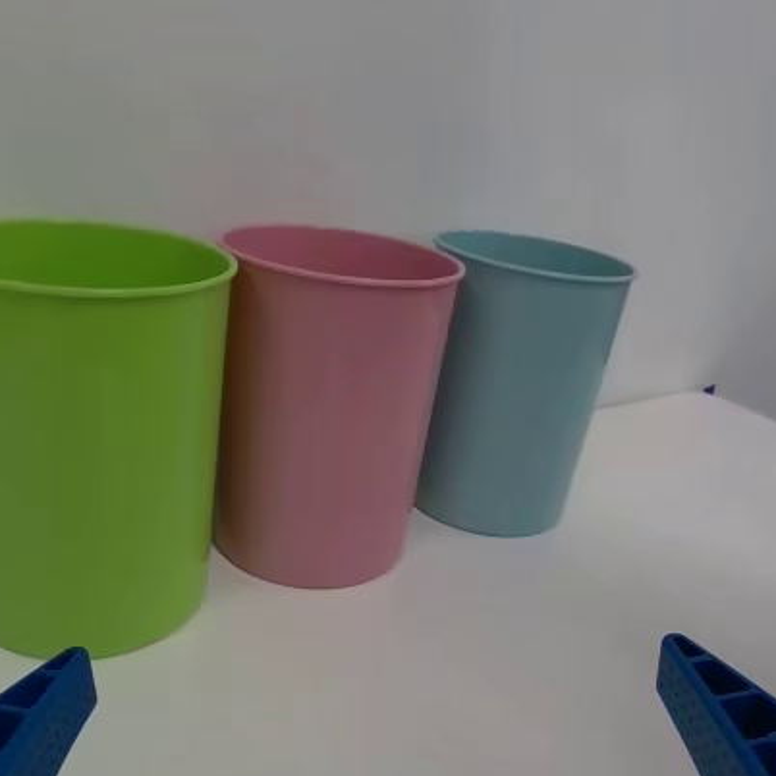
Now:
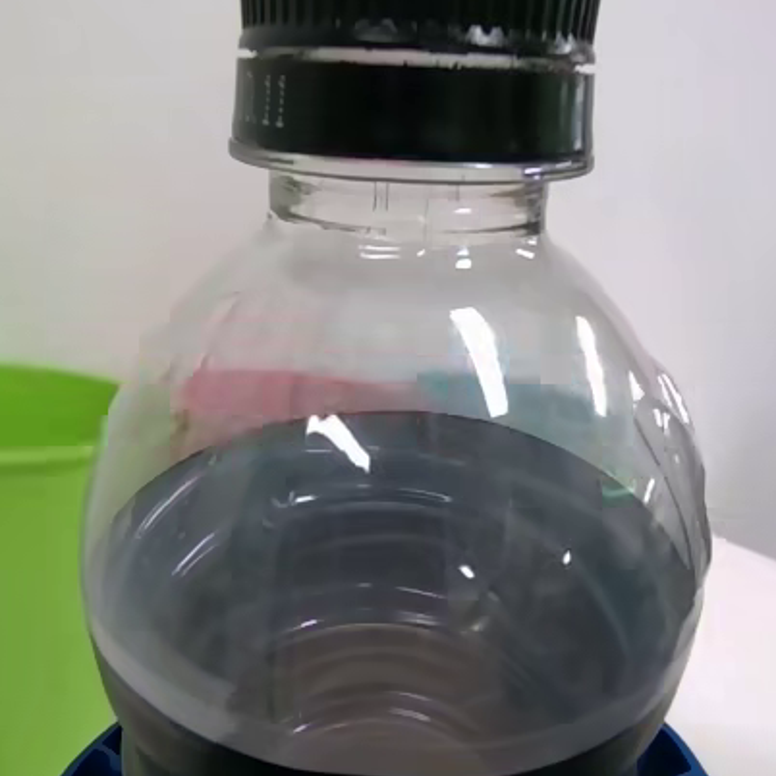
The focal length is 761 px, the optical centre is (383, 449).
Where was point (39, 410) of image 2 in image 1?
[124, 255]
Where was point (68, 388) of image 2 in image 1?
[147, 237]
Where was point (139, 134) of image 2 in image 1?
[200, 6]
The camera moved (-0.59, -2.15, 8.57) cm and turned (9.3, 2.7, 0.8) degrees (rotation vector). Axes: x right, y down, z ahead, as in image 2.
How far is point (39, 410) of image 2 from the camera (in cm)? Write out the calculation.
Match in image 1: (124, 255)
Lens distortion: small
With the camera's turn undone = (124, 255) rotated by (-9.3, -2.7, -0.8) degrees = (89, 384)
Parallax in x = 89 - 39 = 50 px
Pixels from centre = 89 - 383 = -294 px
Depth = (focal length * move right - pixels from centre * move ahead) / parallax = (761 * (-0.59) - (-294) * 8.57) / 50 = (-448.99 - (-2519.58)) / 50 = 2070.59 / 50 = 41.4 cm
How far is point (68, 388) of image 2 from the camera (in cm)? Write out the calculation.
Match in image 1: (147, 237)
Lens distortion: small
With the camera's turn undone = (147, 237) rotated by (-9.3, -2.7, -0.8) degrees = (113, 367)
Parallax in x = 113 - 68 = 45 px
Pixels from centre = 113 - 383 = -270 px
Depth = (focal length * move right - pixels from centre * move ahead) / parallax = (761 * (-0.59) - (-270) * 8.57) / 45 = (-448.99 - (-2313.9)) / 45 = 1864.91 / 45 = 41.4 cm
